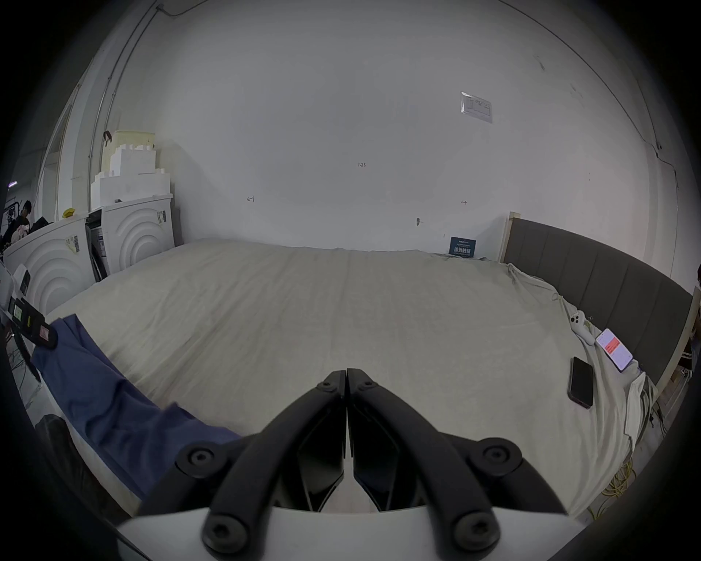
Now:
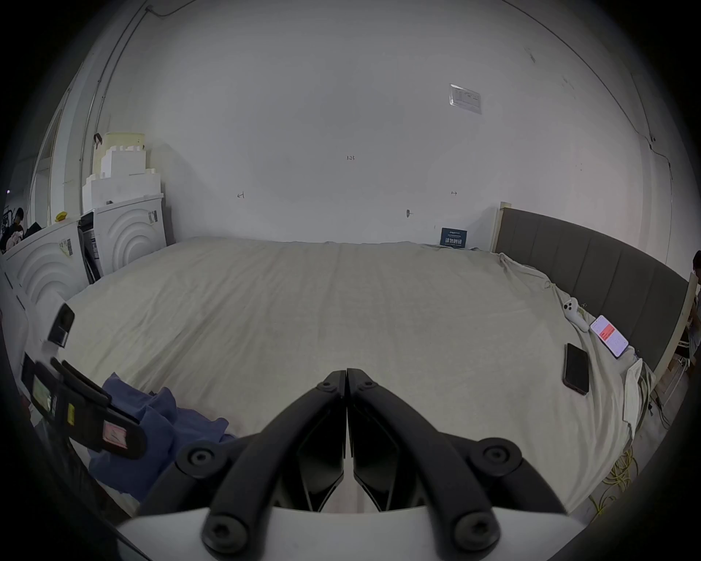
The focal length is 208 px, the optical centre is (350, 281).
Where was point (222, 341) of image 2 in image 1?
[233, 348]
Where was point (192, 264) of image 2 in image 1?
[201, 267]
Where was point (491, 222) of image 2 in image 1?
[500, 232]
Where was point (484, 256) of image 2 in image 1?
[493, 266]
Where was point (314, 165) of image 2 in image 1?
[325, 171]
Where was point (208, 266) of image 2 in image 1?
[217, 269]
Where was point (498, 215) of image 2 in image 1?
[507, 225]
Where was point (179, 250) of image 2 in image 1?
[187, 252]
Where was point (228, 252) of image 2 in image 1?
[237, 256]
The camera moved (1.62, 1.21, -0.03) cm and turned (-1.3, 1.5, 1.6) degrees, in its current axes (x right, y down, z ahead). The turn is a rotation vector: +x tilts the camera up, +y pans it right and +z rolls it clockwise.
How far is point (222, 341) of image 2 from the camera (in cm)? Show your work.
Match in image 1: (233, 348)
Lens distortion: too large to triangulate
Estimated depth: about 33.2 cm
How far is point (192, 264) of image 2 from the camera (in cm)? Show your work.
Match in image 1: (201, 267)
Lens distortion: too large to triangulate
Estimated depth: about 66.0 cm
